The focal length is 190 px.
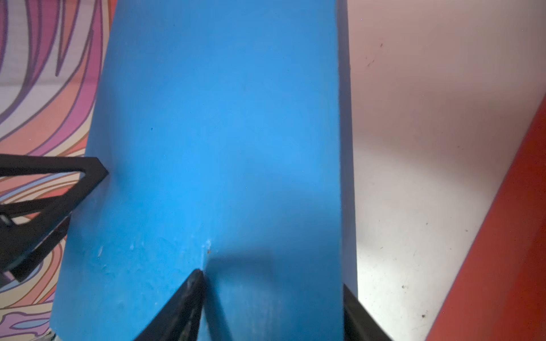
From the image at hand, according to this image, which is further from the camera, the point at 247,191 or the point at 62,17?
the point at 62,17

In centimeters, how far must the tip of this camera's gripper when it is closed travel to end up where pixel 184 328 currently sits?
3.9

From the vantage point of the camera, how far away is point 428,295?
22.1 cm

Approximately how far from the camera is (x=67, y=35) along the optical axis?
1.043 feet

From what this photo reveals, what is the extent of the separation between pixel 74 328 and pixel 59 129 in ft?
1.19

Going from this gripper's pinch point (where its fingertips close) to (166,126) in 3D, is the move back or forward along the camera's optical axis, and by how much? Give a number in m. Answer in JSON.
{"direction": "forward", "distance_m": 0.025}

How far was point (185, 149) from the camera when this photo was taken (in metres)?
0.11

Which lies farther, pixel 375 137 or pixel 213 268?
pixel 375 137

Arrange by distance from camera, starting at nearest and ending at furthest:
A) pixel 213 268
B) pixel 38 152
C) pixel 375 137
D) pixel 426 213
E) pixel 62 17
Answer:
pixel 213 268
pixel 426 213
pixel 375 137
pixel 62 17
pixel 38 152

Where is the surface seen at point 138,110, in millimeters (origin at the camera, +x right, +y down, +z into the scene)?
(-91, -41, 139)

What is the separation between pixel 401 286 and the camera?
0.762ft

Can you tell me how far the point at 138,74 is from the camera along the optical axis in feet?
0.47

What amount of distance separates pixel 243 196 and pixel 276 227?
2.0 centimetres

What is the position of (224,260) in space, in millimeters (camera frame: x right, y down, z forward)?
(-19, 40, 90)

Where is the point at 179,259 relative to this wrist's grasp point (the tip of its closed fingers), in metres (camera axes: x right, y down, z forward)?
(-0.047, -0.006, 0.008)

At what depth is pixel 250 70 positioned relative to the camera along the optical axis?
91 millimetres

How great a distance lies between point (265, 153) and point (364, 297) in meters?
0.26

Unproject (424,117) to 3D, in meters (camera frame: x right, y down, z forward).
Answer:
(0.215, -0.066, 0.256)

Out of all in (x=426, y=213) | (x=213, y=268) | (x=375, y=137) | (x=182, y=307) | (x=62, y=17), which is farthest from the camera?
(x=62, y=17)

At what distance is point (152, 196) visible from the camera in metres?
0.12

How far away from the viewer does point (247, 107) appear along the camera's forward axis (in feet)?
0.29

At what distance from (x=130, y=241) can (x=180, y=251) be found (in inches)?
1.94

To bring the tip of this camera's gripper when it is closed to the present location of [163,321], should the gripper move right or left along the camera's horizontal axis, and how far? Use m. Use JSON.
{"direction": "left", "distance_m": 0.035}

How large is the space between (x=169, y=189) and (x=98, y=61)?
411 mm

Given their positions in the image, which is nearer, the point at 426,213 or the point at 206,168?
the point at 206,168

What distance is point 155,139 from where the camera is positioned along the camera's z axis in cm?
12.5

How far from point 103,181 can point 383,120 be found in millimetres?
332
